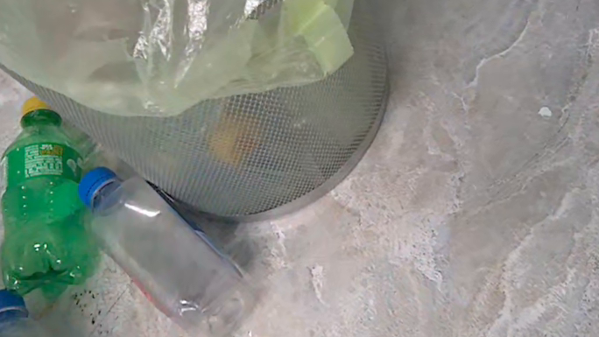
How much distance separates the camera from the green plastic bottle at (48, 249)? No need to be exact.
Approximately 421mm.

